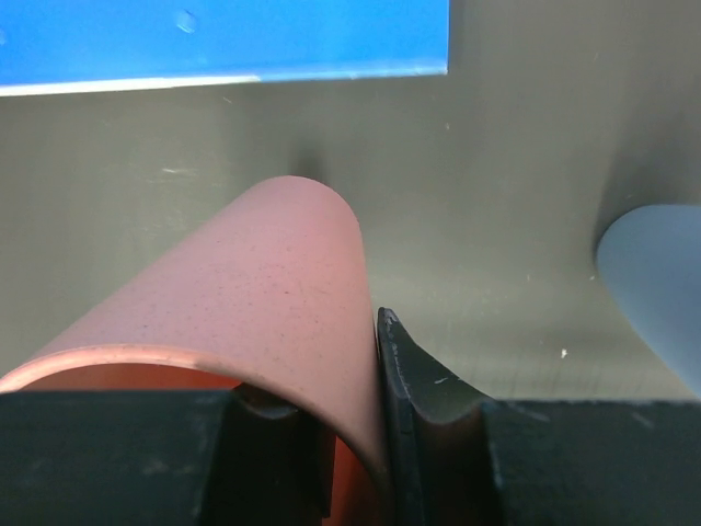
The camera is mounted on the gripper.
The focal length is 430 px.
depth of point column 519, row 30
No need to be exact.
8 inches
What is the depth value of point column 503, row 391? No need to be exact.
11 inches
Need depth of point column 537, row 367 from the camera. No need to be exact.
10 inches
